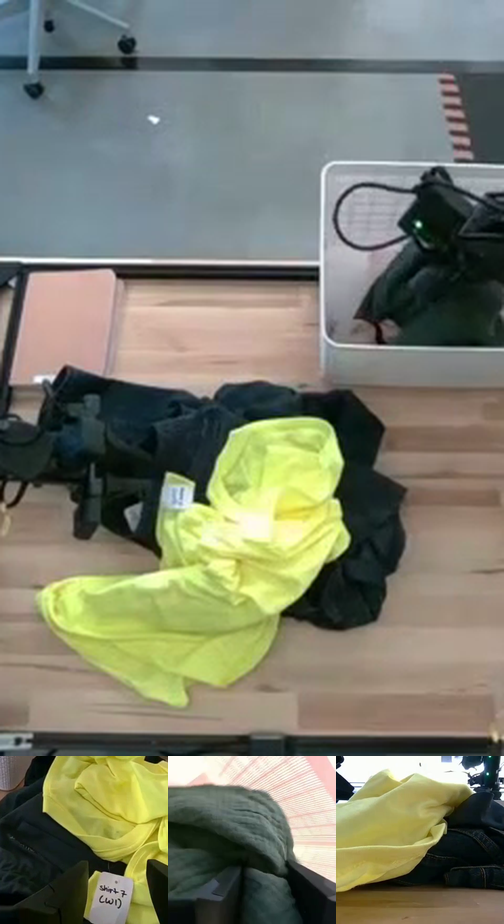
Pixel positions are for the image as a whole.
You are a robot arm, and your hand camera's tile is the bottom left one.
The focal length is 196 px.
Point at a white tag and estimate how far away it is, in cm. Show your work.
Position in the image: (110, 901)
Edge pixels: (93, 896), (129, 906)
Size in pixels = √((129 - 93)² + (906 - 896)²) = 37 px
Real size ≈ 3.5 cm
Distance from the camera = focal length · real size / size in pixels = 196 · 3.5 / 37 = 18.5 cm
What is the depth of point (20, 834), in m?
0.208
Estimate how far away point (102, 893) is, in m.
0.190
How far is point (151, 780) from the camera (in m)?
0.233
